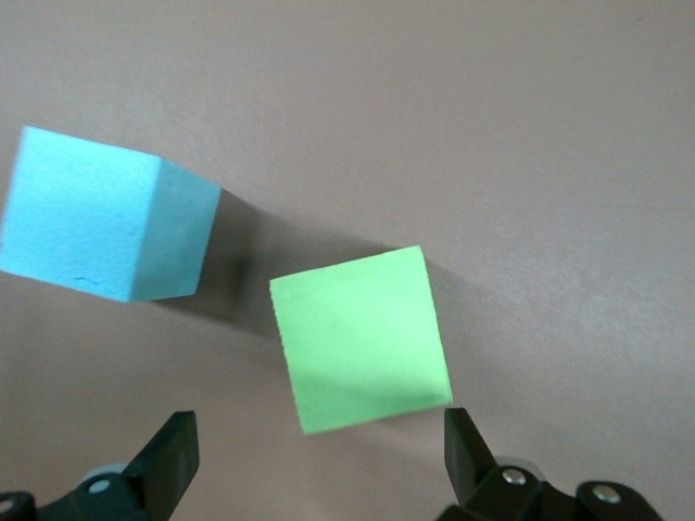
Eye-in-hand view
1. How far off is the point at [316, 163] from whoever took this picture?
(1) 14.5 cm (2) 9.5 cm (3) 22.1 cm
3
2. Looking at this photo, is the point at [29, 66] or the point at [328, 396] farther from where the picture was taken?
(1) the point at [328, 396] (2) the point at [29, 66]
2
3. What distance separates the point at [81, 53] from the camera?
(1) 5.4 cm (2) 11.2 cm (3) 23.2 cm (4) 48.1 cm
3
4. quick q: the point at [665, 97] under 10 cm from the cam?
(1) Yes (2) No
2
